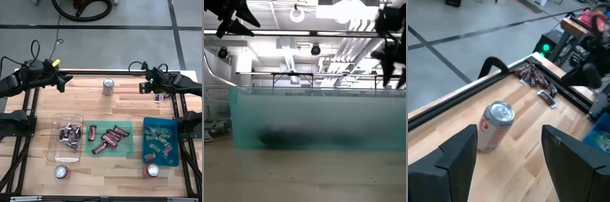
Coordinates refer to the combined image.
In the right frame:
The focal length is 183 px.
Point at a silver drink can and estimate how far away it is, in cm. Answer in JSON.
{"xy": [496, 124], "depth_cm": 35.9}
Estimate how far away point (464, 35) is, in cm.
254.9
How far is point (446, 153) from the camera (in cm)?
6.8
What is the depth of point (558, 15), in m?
4.846
